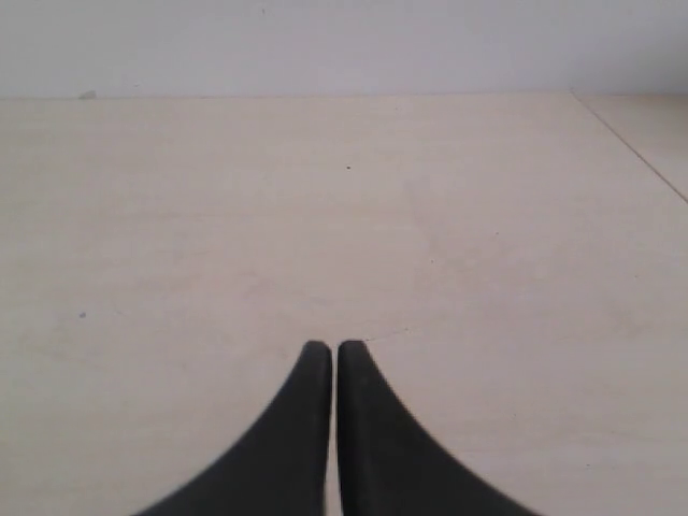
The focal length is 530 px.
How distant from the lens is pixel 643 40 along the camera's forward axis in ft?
2.114

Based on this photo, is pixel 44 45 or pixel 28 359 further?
pixel 44 45

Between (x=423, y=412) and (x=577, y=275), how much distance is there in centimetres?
17.8

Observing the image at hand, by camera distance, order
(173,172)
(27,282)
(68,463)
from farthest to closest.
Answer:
(173,172) > (27,282) > (68,463)

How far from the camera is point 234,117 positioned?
1.985 ft

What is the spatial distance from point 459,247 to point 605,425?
0.166 meters

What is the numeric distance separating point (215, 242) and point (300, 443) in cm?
35.6

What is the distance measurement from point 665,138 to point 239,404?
0.546 m

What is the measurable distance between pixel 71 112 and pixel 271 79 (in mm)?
227

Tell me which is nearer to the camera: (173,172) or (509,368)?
(509,368)

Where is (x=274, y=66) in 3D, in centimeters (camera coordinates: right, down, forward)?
(-8.0, -20.0, 62.5)

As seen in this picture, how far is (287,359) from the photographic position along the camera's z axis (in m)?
0.327

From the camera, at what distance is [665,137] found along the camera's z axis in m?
0.594

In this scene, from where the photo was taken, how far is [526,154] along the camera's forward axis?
0.551 m

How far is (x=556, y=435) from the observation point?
0.292 metres

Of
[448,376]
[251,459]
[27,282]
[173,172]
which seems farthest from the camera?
[173,172]

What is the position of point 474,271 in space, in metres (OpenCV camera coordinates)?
(0.100, 0.027, 0.400)

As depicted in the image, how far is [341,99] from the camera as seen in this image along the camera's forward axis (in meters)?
0.655

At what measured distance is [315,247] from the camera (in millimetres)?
417

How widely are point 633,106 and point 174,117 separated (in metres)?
0.552

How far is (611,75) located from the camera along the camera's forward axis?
0.672 m

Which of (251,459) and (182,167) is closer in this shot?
(251,459)

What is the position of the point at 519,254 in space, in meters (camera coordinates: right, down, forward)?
(0.139, 0.014, 0.418)
